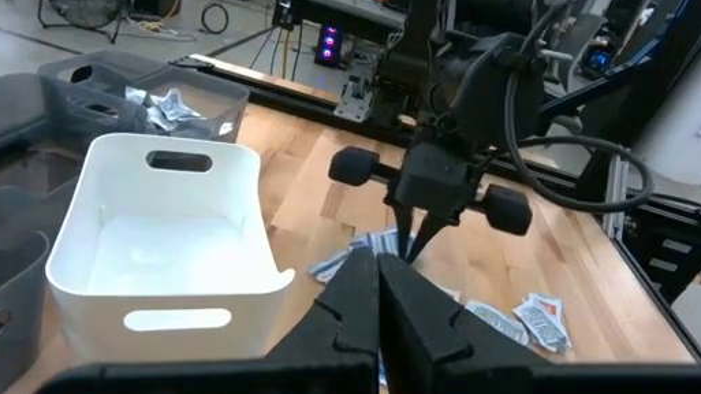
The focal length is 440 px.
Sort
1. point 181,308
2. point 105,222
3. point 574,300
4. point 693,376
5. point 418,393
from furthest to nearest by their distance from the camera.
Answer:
1. point 574,300
2. point 105,222
3. point 181,308
4. point 418,393
5. point 693,376

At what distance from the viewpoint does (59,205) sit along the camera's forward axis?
34.9 cm

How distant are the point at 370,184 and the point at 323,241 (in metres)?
0.18

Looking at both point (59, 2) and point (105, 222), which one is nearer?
point (105, 222)

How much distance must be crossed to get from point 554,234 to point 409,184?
41.1 cm

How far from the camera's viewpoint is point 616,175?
2.503ft

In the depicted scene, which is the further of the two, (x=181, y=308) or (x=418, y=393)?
(x=181, y=308)

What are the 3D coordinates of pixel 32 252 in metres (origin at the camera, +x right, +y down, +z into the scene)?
(-0.202, 0.035, 0.273)

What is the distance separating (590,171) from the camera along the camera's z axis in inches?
31.70

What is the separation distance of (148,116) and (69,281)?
0.25m

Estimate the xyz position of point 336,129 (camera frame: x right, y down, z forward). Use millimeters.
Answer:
(-25, -123, 802)

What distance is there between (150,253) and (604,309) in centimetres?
50.8

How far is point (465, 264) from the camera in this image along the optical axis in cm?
53.4

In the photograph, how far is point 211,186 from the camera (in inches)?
17.37

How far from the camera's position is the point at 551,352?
16.98 inches

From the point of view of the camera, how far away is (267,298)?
269 mm

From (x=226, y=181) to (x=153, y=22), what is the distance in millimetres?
3938

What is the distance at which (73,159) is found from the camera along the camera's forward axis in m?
0.49

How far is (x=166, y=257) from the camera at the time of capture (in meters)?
0.40

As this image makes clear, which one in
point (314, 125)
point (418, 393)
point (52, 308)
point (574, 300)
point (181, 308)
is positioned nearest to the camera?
point (418, 393)

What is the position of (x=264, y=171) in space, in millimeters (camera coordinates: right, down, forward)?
(-116, -34, 594)

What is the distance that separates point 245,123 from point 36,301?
488 millimetres

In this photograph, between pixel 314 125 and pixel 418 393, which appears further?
pixel 314 125
